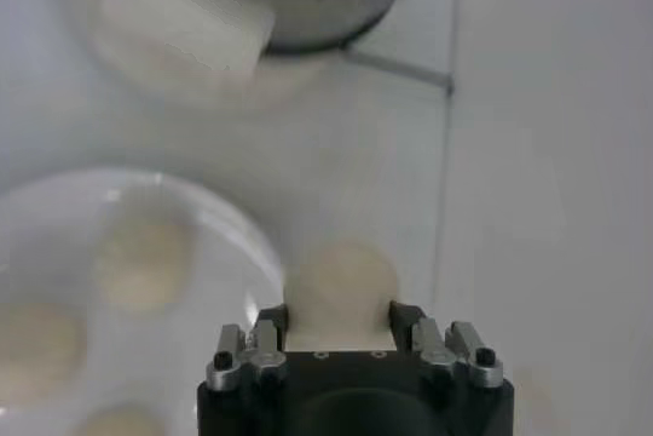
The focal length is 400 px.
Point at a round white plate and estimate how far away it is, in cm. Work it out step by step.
Pixel: (13, 254)
Opposite edges: (107, 170), (107, 407)
Size in the image = 407 - 170 = 237 px
Physical size: about 19.5 cm
Distance = focal length * physical size / size in the image = 400 * 19.5 / 237 = 32.9 cm
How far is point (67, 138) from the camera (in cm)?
32.9
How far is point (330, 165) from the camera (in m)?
0.437
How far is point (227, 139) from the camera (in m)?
0.389
